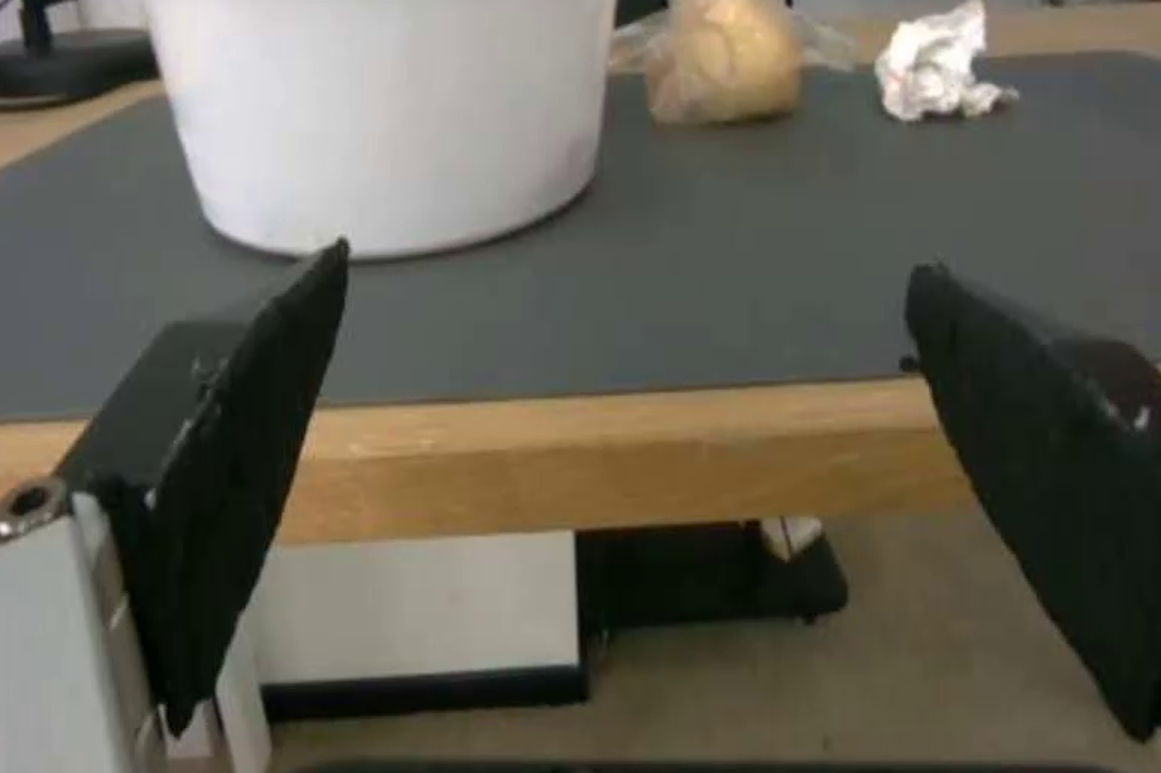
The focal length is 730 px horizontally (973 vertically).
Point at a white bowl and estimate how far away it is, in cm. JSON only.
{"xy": [387, 84], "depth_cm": 26.5}
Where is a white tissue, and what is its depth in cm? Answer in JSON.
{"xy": [926, 65], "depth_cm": 43.7}
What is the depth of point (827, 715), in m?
1.08
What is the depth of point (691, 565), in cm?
123.0
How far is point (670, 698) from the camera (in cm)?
112.2
